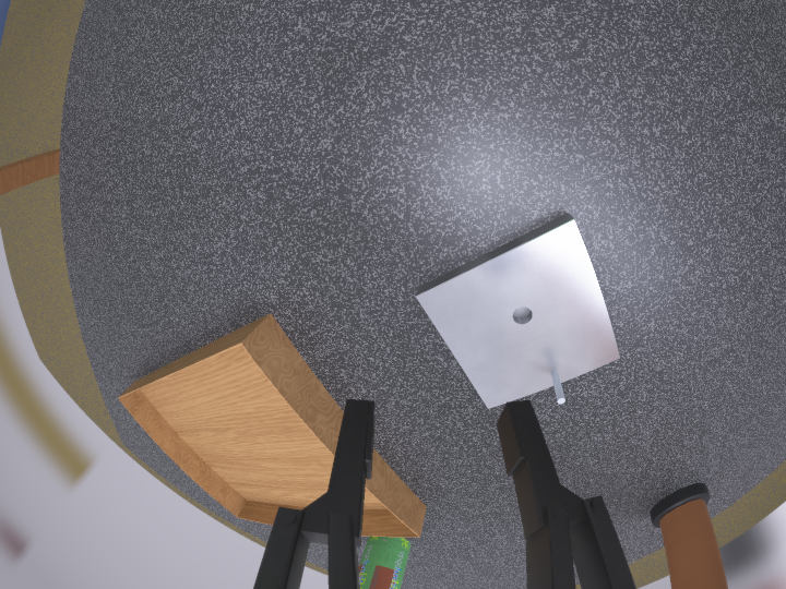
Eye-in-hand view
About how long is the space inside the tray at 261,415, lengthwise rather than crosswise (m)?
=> 0.353
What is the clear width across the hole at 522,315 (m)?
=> 0.012
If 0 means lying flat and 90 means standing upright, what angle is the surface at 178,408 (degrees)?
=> 0
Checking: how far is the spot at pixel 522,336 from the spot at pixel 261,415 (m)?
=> 0.272
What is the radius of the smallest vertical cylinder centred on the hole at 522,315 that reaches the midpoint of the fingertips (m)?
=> 0.041
